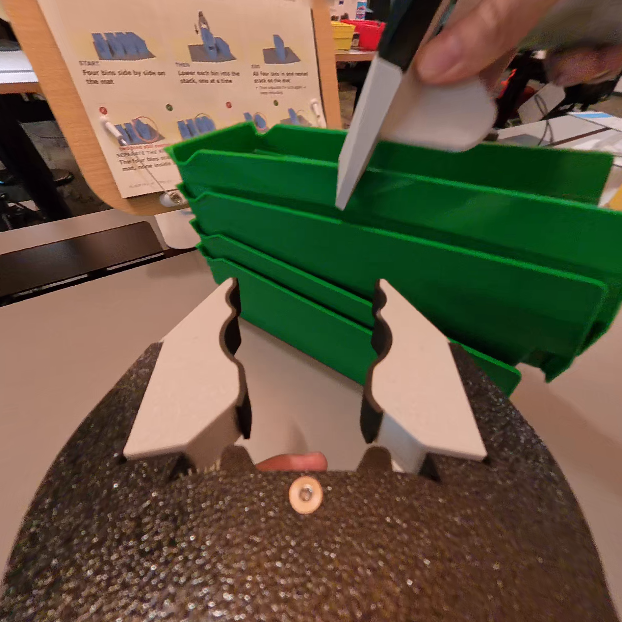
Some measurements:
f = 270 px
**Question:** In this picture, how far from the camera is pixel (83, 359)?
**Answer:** 29cm

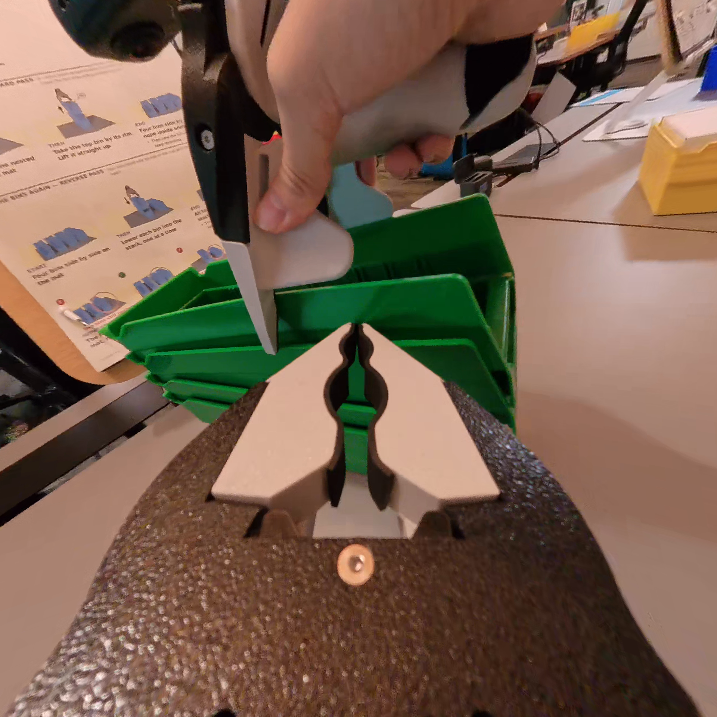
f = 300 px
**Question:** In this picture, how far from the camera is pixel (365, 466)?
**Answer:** 26cm

